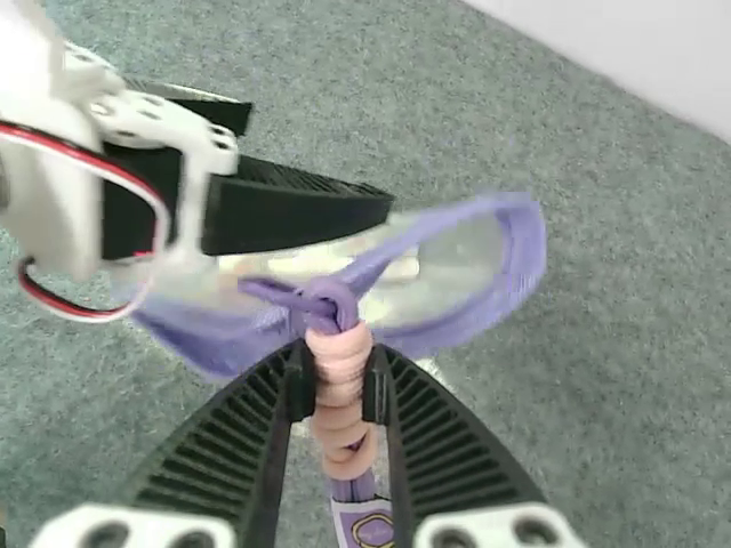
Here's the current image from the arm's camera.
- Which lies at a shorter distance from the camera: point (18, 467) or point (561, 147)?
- From the camera's viewpoint, the closer of point (18, 467) and point (561, 147) is point (18, 467).
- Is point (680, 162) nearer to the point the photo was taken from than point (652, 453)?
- no
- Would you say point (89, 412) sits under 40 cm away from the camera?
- yes
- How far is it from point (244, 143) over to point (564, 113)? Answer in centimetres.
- The straight-line distance between point (244, 143) and point (564, 113) is 26.1 cm.
